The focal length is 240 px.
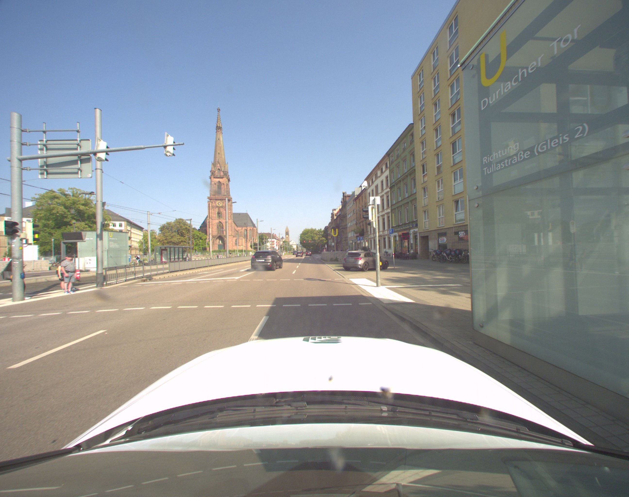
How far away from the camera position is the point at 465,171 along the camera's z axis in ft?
11.5

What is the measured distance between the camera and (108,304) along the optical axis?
7154mm

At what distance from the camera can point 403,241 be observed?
35.7 metres

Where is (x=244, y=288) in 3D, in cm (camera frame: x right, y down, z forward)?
(-292, 162, 926)

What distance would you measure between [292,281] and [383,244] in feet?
112

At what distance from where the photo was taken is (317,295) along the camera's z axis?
7.70 meters

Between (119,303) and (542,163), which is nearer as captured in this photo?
(542,163)

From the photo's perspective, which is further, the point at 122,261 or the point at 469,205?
the point at 122,261

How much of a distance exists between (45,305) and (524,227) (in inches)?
489

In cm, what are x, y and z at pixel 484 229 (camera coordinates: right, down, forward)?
(224, -24, 319)

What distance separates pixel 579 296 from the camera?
2.14 metres

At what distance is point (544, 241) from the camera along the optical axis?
7.99 feet

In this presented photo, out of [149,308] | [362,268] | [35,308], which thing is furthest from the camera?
[362,268]

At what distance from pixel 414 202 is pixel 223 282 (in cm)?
2638

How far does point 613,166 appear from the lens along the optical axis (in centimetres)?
187

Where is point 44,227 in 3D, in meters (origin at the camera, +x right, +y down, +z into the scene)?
(-73.91, -5.24, 63.41)

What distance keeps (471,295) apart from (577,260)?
143cm

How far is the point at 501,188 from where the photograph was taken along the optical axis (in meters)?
2.91

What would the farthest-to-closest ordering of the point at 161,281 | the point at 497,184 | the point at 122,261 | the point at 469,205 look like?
the point at 122,261
the point at 161,281
the point at 469,205
the point at 497,184

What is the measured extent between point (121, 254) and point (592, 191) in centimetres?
3616

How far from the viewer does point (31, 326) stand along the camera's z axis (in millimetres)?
5108

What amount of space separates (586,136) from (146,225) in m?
38.7
